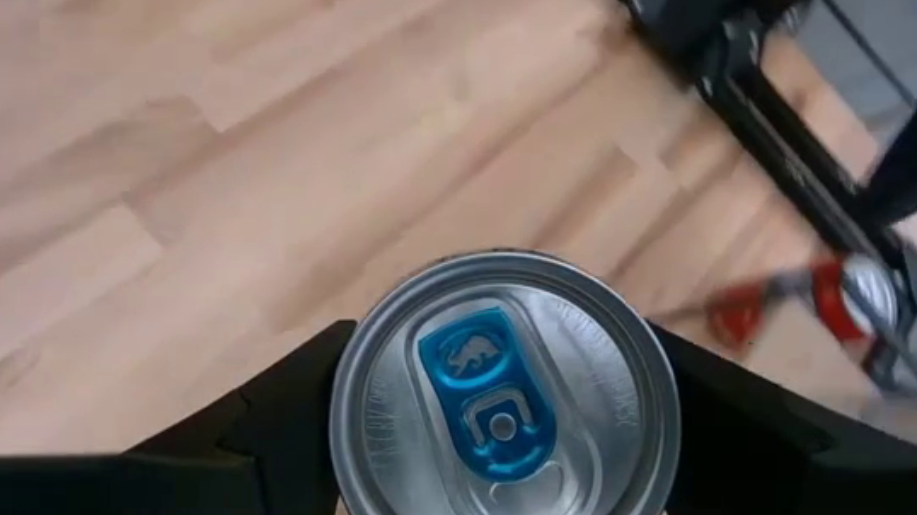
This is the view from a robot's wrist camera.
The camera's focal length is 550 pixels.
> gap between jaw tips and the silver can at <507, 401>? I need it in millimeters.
About 31 mm.
